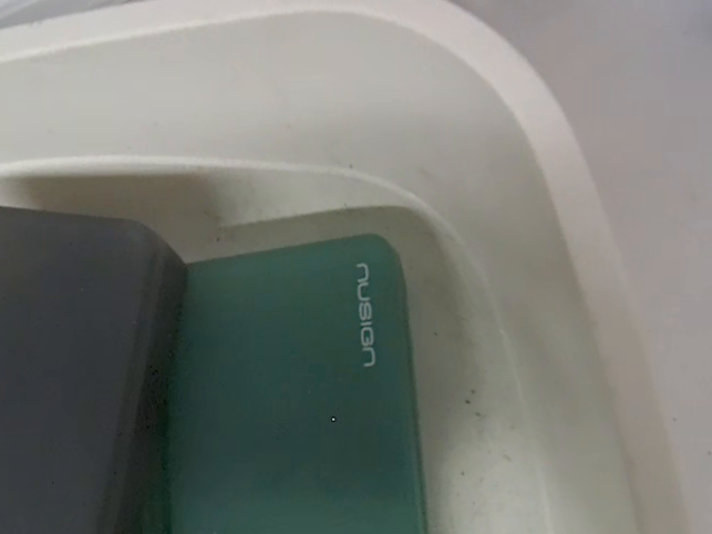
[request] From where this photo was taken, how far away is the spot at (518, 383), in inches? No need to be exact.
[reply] approx. 8 in
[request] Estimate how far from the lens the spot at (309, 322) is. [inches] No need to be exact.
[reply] approx. 8 in
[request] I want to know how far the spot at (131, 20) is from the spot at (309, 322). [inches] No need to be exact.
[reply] approx. 3 in
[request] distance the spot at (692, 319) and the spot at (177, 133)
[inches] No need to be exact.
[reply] approx. 6 in
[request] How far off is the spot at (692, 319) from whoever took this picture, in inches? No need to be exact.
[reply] approx. 9 in
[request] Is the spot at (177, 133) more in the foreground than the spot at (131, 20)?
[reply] no
